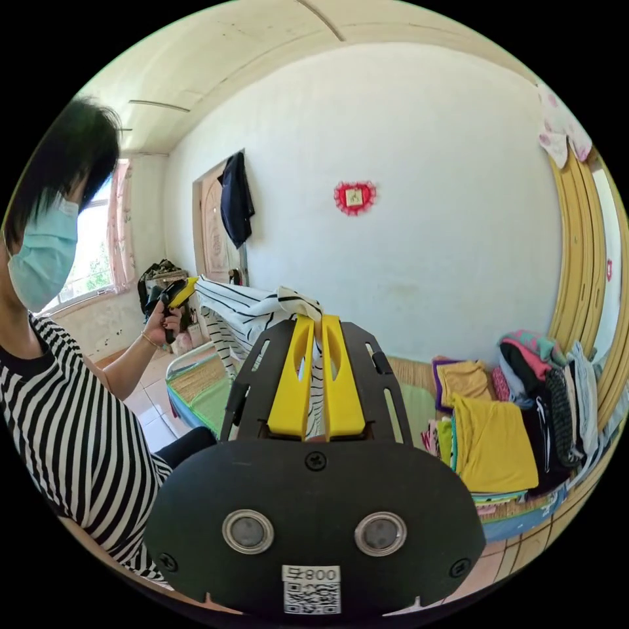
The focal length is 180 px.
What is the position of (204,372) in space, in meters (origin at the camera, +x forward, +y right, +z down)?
(1.121, -0.791, 0.363)

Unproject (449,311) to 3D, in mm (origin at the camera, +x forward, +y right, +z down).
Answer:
(1041, 890, -61)

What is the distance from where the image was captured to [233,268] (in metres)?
1.727

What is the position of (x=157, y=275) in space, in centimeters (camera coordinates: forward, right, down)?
(182.0, -207.5, -58.8)

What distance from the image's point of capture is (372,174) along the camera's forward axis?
0.962 metres

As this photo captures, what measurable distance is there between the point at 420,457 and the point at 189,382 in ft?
4.485

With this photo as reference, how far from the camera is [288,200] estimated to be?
126.3 cm

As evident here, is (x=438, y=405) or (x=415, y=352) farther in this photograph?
(x=415, y=352)

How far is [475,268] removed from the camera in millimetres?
878

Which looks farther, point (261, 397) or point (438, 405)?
point (438, 405)

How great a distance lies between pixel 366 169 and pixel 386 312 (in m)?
1.006

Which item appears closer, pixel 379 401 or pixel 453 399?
pixel 379 401

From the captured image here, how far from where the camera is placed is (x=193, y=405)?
2.768 ft

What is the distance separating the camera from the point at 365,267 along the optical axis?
1211mm

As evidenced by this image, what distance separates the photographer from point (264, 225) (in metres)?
1.428

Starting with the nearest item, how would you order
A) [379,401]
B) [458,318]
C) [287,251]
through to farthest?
[379,401], [458,318], [287,251]

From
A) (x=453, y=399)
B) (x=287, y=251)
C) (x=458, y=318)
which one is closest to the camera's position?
(x=453, y=399)

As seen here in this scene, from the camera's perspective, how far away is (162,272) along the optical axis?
192.5 cm

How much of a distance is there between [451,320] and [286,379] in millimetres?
1343

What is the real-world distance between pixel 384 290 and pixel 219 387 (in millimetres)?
1262

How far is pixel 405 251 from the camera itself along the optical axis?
106.3 centimetres

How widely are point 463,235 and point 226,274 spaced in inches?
85.30

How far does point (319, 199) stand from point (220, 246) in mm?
1240
